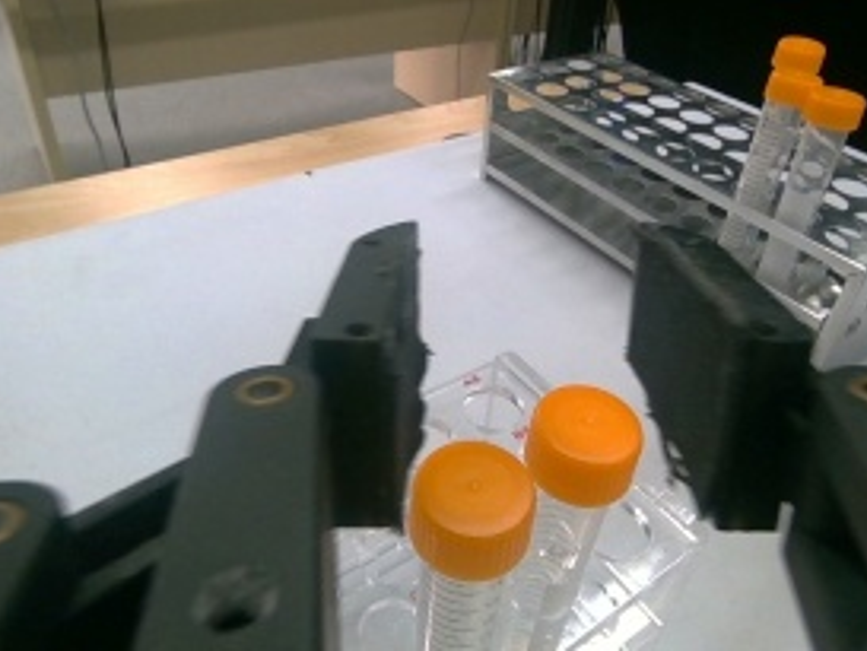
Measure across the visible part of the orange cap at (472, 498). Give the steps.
Real span ≈ 2.2 cm
Edges: (463, 580), (480, 441)
Span in pixels = sqrt((480 - 463)^2 + (580 - 441)^2) = 140 px
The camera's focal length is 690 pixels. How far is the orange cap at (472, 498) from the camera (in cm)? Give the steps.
Depth = focal length * real span / span in pixels = 690 * 2.2 / 140 = 10.8 cm
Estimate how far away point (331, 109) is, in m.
2.317
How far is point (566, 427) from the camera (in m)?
0.126
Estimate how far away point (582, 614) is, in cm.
15.9
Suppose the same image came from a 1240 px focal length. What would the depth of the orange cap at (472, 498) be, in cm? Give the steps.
Depth = focal length * real span / span in pixels = 1240 * 2.2 / 140 = 19.5 cm
